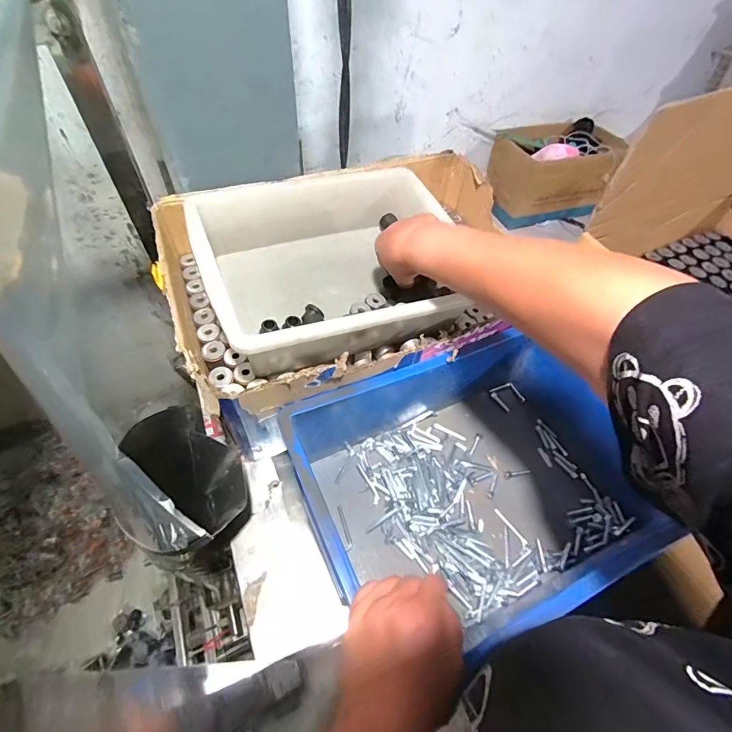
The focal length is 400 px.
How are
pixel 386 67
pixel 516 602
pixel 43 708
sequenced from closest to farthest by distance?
1. pixel 43 708
2. pixel 516 602
3. pixel 386 67

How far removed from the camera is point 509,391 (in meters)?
0.653

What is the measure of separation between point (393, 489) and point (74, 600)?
1.265m

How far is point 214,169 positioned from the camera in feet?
1.713

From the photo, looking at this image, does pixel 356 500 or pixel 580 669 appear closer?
pixel 580 669

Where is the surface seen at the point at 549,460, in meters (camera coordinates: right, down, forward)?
(0.270, 0.139, 0.585)

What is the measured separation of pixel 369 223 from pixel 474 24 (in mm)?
797

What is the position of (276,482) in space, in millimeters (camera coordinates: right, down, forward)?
(-123, 162, 549)

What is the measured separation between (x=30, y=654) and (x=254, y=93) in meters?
1.577

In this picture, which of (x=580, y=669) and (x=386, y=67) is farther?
(x=386, y=67)

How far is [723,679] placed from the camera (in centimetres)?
17.8

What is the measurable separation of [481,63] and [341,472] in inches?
45.94

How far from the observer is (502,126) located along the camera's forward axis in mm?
1268

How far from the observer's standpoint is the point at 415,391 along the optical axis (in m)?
0.589

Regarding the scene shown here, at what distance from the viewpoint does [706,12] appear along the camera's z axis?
126.4 cm

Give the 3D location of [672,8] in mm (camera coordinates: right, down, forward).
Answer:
(947, -1102, 1226)

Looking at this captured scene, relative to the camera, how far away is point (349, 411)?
1.812 feet

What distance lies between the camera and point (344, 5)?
1.400 feet

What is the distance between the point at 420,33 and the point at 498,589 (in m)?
1.196

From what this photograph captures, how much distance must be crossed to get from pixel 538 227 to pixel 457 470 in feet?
3.563

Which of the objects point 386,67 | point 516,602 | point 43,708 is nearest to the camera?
point 43,708

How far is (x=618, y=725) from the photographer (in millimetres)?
177

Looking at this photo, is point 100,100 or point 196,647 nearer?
point 100,100
